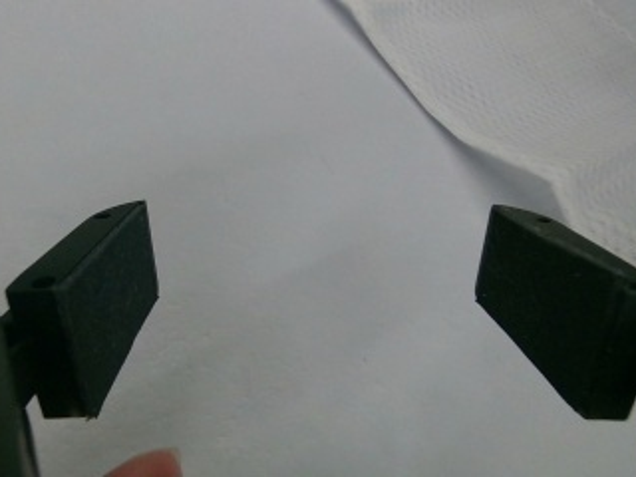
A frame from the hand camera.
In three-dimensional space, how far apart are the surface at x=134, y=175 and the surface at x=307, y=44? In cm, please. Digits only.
13.0
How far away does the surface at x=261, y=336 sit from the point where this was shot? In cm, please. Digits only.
15.2
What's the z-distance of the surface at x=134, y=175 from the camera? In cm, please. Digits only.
17.3
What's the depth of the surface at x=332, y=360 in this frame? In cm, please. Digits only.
15.4
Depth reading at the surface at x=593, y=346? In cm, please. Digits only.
7.7
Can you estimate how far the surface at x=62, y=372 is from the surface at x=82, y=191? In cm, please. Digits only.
11.4
